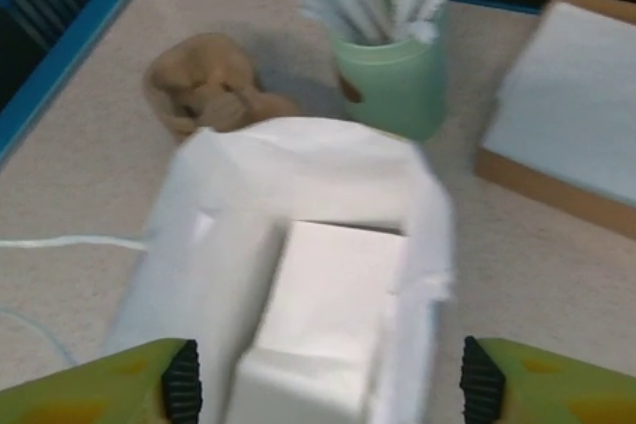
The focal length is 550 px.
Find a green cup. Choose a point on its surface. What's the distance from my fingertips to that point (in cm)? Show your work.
Where the fingertips would meet: pixel (330, 365), depth ≈ 9.3 cm
Green cup: pixel (394, 83), depth ≈ 47.9 cm
Ahead = object depth - fingertip depth = 47.9 - 9.3 = 38.6 cm
Right of the fingertips ≈ 6.1 cm
Down from the fingertips ≈ -10.1 cm
Straight-line distance = √(ahead² + right² + down²) = √(38.6² + 6.1² + (-10.1)²) = 40.4 cm
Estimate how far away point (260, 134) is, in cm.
29.6
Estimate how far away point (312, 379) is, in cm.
33.5
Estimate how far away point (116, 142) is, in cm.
65.2
